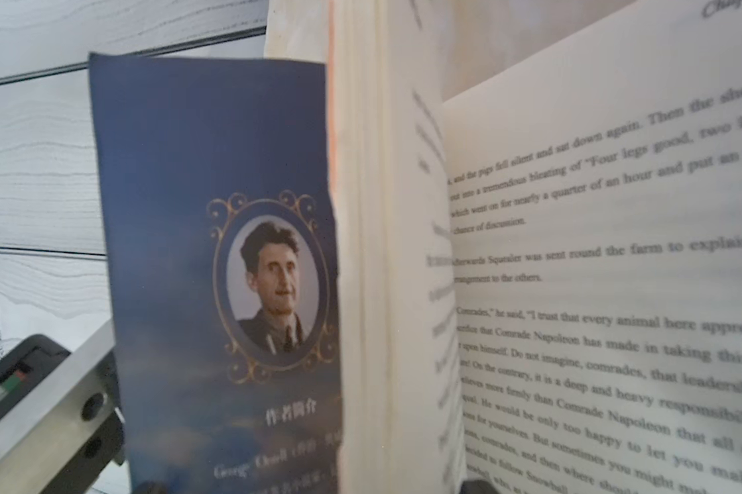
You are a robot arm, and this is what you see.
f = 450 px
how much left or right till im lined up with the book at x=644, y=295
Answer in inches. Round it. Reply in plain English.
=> The lateral shift required before the jaws line up with the book at x=644, y=295 is 3 in right.
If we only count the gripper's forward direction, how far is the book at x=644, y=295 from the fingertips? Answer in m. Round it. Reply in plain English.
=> Only counting the approach direction, the book at x=644, y=295 is forward of the fingertip plane by 0.04 m.
